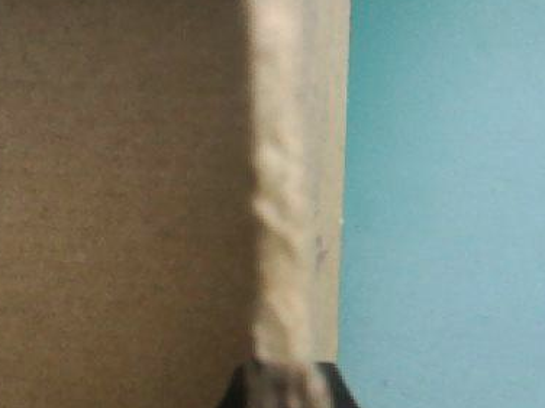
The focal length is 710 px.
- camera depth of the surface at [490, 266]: 304 millimetres.
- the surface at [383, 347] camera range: 293 millimetres.
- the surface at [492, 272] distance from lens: 303 millimetres.
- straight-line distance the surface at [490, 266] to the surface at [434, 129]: 69 millimetres.
